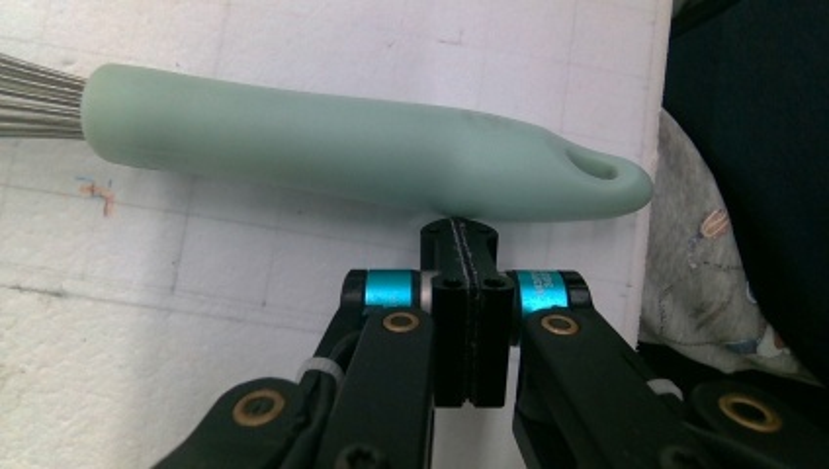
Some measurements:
the whisk handle located at [333, 147] real width: 2.4 centimetres
the whisk handle located at [333, 147] actual length: 12.8 centimetres
the whisk handle located at [333, 147] depth from viewpoint: 9.8 centimetres
